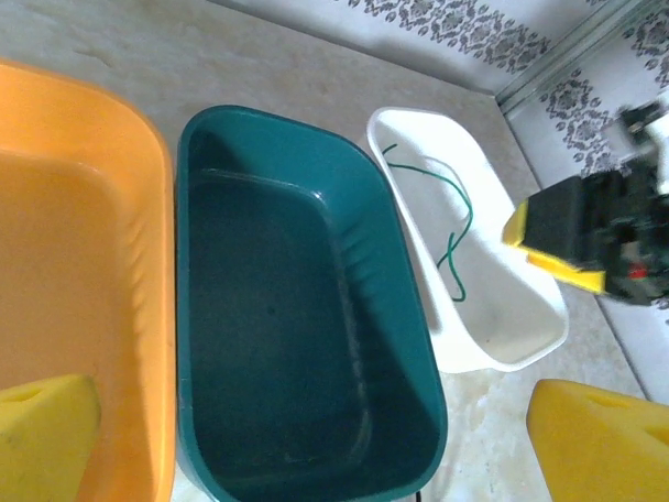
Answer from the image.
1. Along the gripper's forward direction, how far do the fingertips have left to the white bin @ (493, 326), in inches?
Around 11.0 inches to go.
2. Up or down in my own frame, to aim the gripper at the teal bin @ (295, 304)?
Move the gripper down.
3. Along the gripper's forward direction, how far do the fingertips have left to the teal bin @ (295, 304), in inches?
Around 7.8 inches to go.
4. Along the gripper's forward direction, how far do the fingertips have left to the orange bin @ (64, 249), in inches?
Around 6.1 inches to go.
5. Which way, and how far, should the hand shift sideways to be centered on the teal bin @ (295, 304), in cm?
Looks like 1.3 centimeters left.
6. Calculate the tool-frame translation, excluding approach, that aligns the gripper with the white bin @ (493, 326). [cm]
It's 17.9 centimeters right and 19.2 centimeters down.
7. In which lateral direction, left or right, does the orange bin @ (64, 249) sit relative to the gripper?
Left, as far as I can tell.
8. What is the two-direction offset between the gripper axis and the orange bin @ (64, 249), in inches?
Go 5.8 inches left and 1.7 inches down.
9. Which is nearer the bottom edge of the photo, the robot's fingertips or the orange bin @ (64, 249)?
The robot's fingertips are closer to the bottom edge than the orange bin @ (64, 249).
